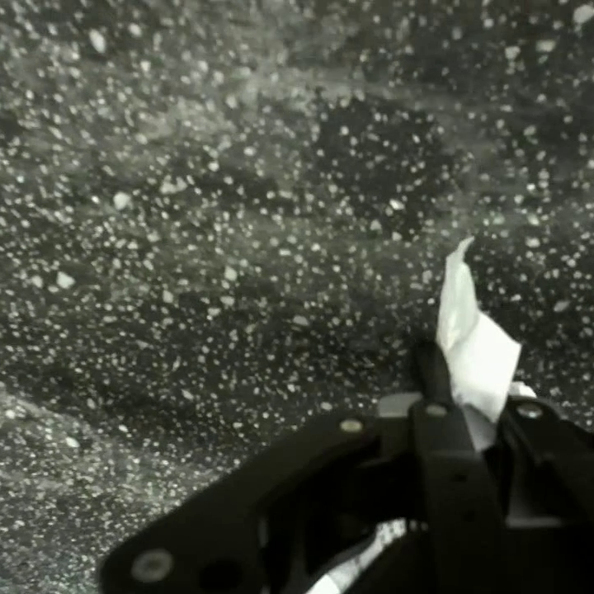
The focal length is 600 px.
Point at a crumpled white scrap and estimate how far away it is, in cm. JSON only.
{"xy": [483, 362], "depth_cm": 14.6}
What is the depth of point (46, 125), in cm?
15.4
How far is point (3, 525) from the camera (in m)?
0.27
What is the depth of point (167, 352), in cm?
19.1
